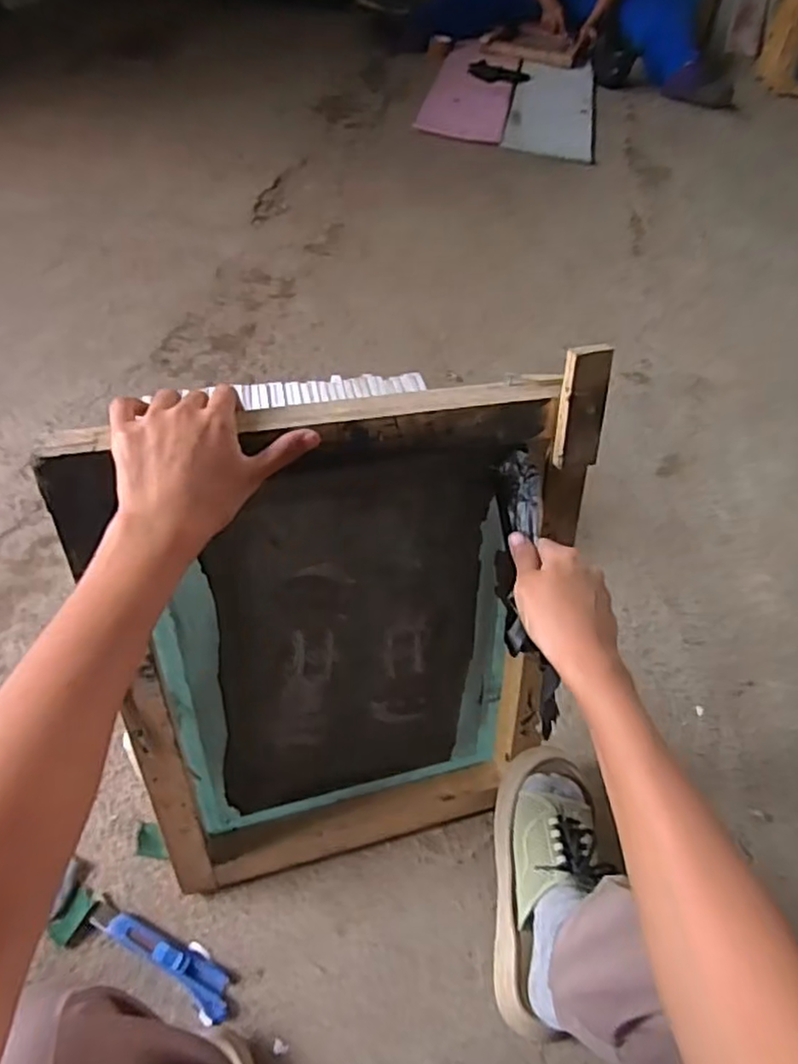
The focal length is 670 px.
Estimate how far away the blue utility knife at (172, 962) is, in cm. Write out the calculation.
Edge pixels: (100, 902), (229, 1017)
Real span parallel to the image plane ≈ 15.9 cm
Span in the image = sqrt((229 - 100)^2 + (1017 - 902)^2) = 173 px
Distance = focal length * real span / span in the image = 670 * 15.9 / 173 = 61.6 cm
